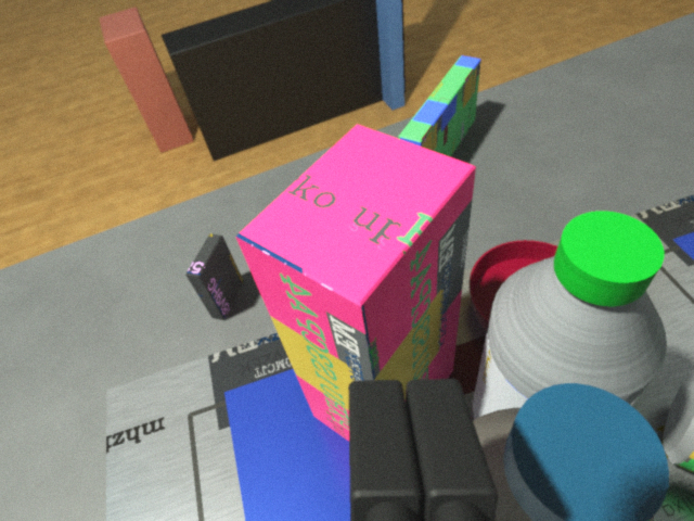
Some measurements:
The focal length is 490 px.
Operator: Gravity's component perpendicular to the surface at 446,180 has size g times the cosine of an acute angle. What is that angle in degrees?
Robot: 0
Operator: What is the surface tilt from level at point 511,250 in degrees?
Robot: 79
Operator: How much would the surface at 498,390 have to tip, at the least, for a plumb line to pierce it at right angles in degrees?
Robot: 90
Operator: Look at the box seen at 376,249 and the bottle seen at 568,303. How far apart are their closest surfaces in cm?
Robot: 1.9
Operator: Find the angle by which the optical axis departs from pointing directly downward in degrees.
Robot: 39
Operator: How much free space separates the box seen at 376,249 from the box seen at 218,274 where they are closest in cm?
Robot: 9.8
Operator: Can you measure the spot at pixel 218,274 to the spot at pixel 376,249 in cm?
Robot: 19.9
